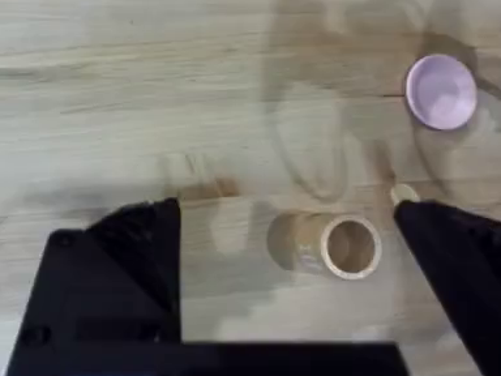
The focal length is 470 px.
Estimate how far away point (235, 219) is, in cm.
45.8
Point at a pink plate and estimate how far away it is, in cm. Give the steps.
Location: (441, 92)
Edges: (441, 55), (441, 129)
Size in the image = 129 − 55 = 74 px
True size ≈ 7.9 cm
Distance = focal length × true size ÷ size in the image = 470 × 7.9 ÷ 74 = 50.2 cm
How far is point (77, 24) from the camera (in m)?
0.458
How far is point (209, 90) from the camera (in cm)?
46.9
